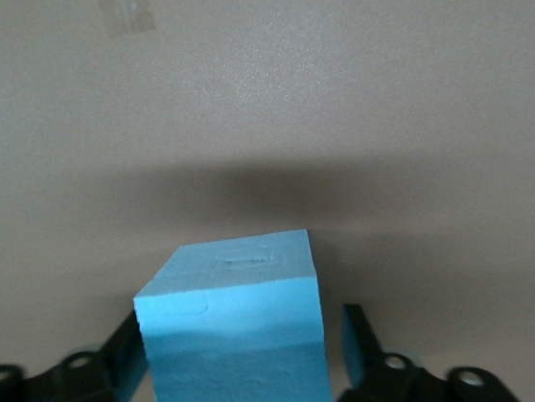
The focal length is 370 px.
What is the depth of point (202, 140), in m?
0.155
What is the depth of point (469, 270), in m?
0.162
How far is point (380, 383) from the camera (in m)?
0.098
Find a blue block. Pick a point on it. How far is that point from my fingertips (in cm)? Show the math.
Where the fingertips would meet: at (250, 316), depth ≈ 16.4 cm
Blue block: at (228, 315), depth ≈ 11.2 cm
Forward = object depth - fingertip depth = 11.2 - 16.4 = -5.2 cm
Right of the fingertips ≈ -0.3 cm
Down from the fingertips ≈ -2.0 cm
Straight-line distance = √(forward² + right² + down²) = √((-5.2)² + (-0.3)² + (-2.0)²) = 5.6 cm
